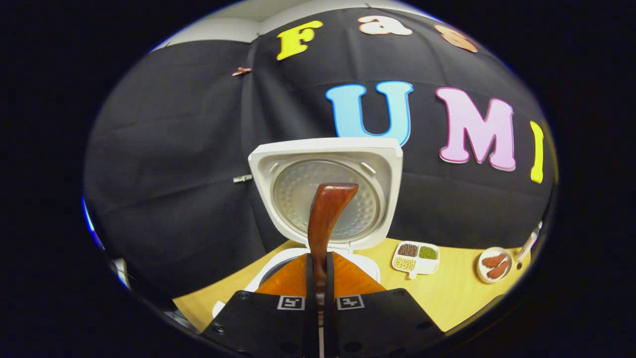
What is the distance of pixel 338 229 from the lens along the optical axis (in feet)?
0.896

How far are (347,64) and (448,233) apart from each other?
87.9cm

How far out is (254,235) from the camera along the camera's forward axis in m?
0.826

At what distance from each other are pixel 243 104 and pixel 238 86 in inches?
6.14

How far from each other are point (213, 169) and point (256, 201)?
0.327 m

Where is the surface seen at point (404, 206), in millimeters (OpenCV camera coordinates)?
(339, 107, 562)

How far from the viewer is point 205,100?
23.47 inches

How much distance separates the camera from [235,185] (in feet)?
2.455

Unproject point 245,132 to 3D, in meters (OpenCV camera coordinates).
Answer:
(-0.343, -0.268, 0.659)

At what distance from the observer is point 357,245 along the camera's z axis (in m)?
0.275

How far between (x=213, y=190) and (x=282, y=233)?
0.692 metres

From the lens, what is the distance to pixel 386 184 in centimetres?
19.9

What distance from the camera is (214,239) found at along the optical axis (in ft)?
2.597

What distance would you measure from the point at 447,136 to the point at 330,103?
1.520ft

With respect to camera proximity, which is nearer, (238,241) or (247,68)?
(247,68)

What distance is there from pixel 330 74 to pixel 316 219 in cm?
65.7

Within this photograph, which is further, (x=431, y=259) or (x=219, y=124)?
(x=219, y=124)

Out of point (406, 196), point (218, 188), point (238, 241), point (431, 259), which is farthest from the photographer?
point (238, 241)

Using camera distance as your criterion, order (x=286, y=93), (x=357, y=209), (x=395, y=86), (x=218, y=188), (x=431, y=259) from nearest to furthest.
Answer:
(x=357, y=209) < (x=431, y=259) < (x=395, y=86) < (x=286, y=93) < (x=218, y=188)

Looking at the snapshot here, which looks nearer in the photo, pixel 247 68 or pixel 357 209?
pixel 357 209

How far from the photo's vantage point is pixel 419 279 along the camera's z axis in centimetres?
31.8

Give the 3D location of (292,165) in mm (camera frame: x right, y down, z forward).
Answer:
(-37, -27, 226)

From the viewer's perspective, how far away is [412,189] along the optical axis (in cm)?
52.6
